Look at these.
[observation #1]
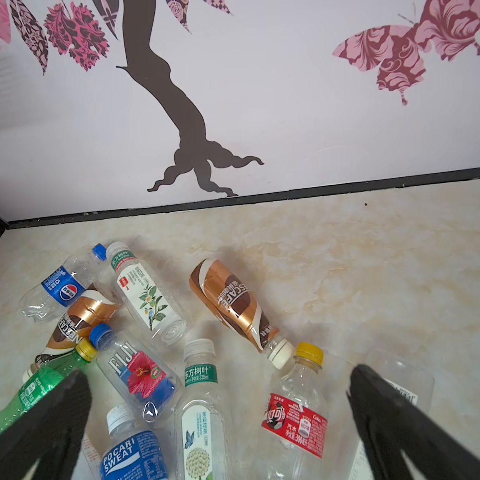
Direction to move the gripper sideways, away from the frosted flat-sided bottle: right.
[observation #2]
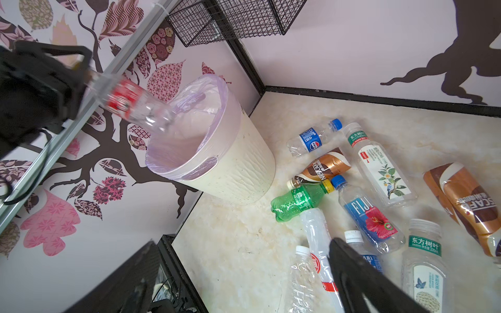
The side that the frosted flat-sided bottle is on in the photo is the right.
